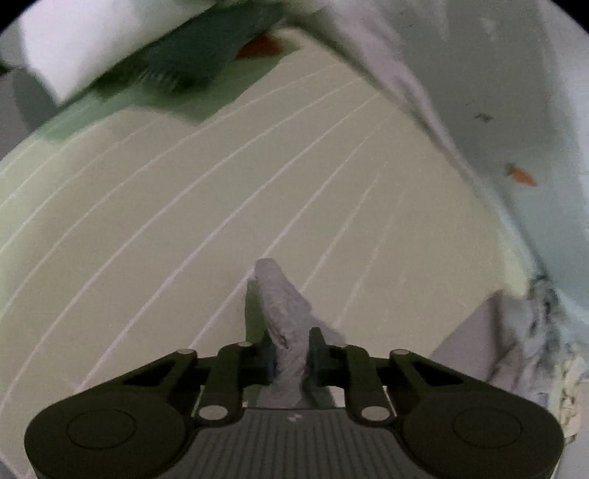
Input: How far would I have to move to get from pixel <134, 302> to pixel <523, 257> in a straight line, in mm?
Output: 662 millimeters
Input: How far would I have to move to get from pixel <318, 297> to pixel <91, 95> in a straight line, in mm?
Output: 290 millimeters
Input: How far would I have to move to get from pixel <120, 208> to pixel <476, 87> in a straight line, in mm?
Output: 495 millimeters
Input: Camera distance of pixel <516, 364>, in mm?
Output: 273 millimeters
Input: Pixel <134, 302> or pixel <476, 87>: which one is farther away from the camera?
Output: Pixel <476, 87>
